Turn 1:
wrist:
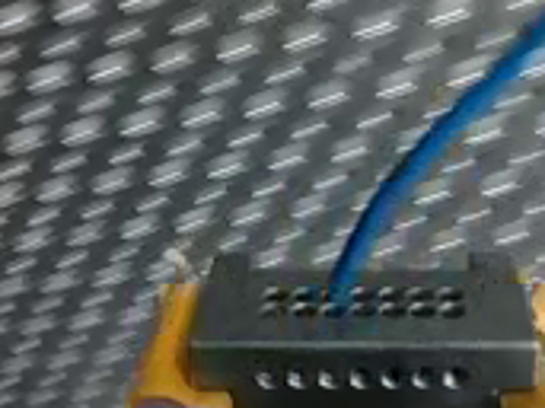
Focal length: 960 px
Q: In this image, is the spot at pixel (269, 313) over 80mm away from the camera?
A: yes
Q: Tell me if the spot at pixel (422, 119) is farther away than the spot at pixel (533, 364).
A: yes
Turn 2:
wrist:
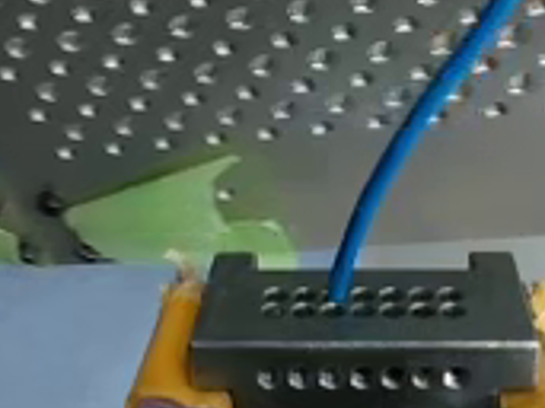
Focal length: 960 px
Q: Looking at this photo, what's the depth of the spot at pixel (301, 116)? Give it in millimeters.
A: 331mm
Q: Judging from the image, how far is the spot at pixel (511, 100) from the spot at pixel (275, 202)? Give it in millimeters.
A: 105mm
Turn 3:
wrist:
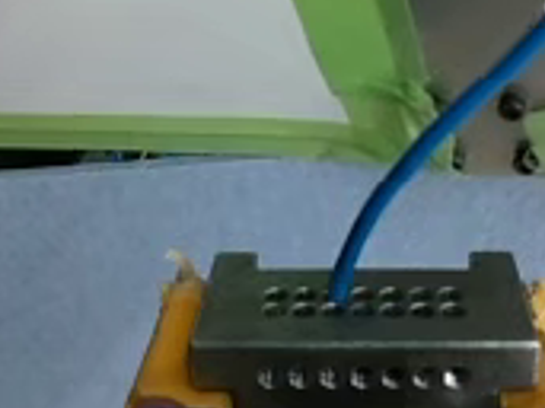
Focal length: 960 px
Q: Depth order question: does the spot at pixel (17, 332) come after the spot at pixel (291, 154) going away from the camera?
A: yes
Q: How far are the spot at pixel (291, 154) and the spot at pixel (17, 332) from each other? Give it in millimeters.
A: 213mm
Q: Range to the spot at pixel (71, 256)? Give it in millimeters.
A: 509mm
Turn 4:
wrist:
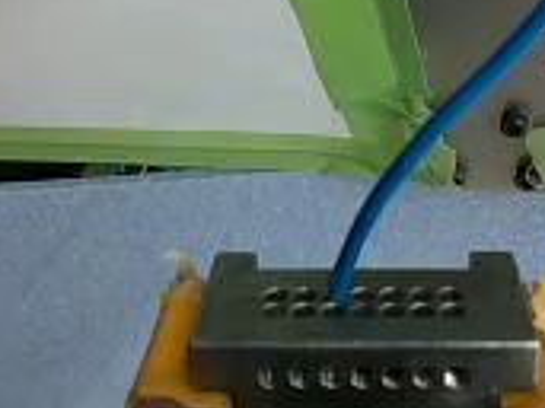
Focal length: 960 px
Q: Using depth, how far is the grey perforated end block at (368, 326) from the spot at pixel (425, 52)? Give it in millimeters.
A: 247mm
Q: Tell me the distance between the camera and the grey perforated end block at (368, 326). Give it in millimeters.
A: 113mm
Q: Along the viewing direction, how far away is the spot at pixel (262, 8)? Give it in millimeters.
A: 357mm
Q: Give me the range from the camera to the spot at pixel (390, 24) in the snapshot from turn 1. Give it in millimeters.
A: 250mm
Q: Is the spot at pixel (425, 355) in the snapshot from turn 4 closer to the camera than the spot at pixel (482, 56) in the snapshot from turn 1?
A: yes
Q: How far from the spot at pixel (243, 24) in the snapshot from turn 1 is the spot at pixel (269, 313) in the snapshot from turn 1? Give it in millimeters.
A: 155mm
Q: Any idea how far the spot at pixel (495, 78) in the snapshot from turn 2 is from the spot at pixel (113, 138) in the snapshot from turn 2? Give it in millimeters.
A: 143mm
